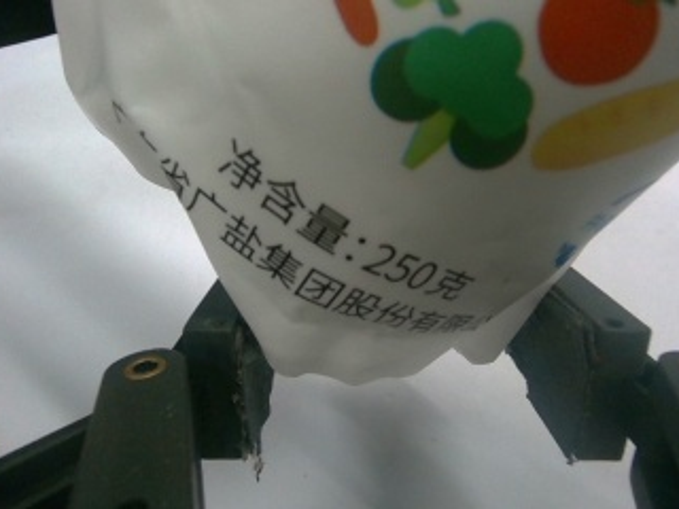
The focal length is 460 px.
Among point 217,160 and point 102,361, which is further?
point 102,361

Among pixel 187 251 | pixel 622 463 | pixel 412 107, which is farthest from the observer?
pixel 187 251

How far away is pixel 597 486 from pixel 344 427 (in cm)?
6.4

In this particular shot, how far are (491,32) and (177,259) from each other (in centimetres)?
15.3

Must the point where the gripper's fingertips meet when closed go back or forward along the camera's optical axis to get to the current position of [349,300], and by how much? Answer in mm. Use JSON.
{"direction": "back", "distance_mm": 53}

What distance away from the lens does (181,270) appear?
0.546 feet

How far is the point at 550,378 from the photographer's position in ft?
0.26

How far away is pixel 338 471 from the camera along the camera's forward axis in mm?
115

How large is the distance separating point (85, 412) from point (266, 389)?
0.08m

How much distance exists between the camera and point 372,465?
0.381 feet

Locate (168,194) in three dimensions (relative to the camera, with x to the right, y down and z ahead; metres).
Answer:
(-0.073, -0.026, 0.199)

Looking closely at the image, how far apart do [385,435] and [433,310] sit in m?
0.07

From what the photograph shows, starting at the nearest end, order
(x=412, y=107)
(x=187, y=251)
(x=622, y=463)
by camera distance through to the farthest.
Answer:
(x=412, y=107), (x=622, y=463), (x=187, y=251)

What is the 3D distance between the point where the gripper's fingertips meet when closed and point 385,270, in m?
0.06

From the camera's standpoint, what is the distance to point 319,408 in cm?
12.8

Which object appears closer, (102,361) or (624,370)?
(624,370)

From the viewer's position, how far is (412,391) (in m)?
0.13

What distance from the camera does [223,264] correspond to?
2.40 inches

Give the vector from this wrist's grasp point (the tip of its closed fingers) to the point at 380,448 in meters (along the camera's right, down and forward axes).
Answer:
(-0.002, 0.044, 0.007)

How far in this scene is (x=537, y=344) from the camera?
84 mm

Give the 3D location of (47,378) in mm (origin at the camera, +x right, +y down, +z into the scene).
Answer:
(-85, 36, 137)

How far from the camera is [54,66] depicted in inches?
11.69

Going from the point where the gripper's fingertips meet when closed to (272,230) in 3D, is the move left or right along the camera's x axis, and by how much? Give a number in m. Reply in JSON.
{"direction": "left", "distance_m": 0.020}

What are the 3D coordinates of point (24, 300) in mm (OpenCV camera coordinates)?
(-107, 15, 158)

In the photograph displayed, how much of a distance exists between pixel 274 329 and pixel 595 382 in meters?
0.05

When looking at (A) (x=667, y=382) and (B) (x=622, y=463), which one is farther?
(B) (x=622, y=463)

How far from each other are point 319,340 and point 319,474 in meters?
0.07
